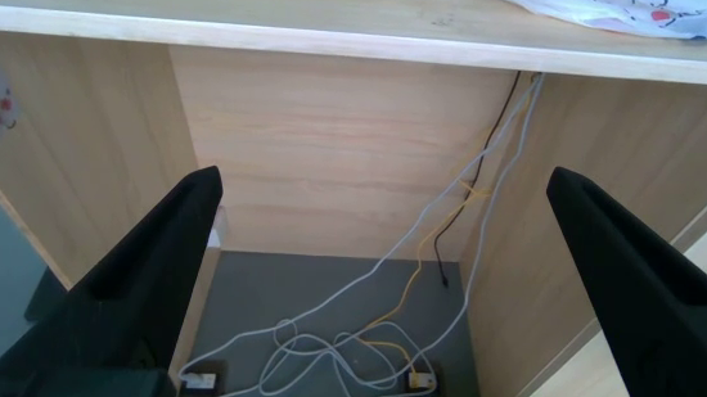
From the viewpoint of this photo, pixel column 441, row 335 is 46.7 in away.
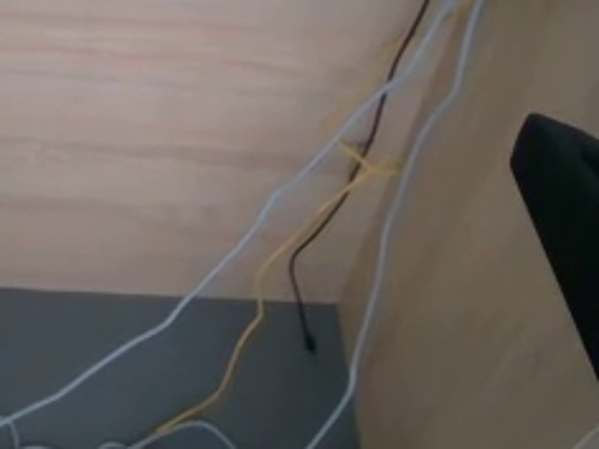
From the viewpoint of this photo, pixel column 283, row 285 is 52.4 in away.
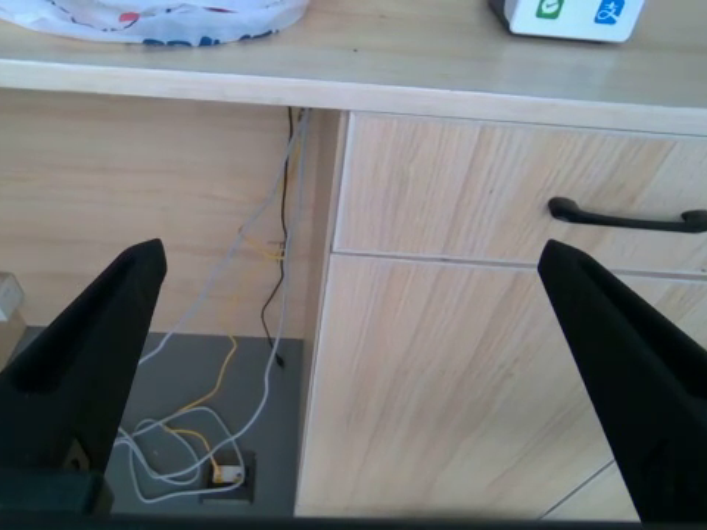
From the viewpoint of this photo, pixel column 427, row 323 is 19.1 in away.
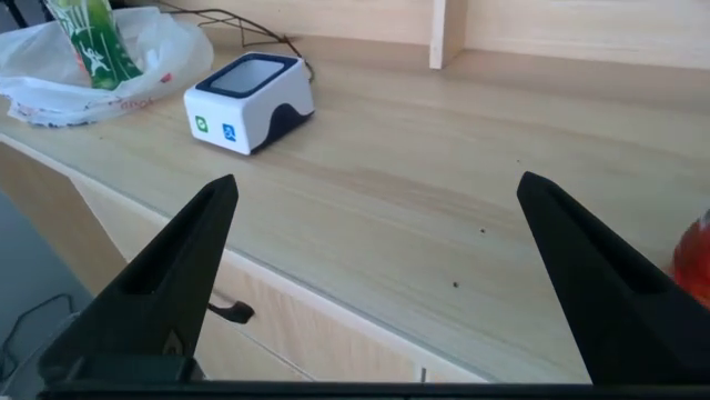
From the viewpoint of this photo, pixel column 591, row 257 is 3.3 in away.
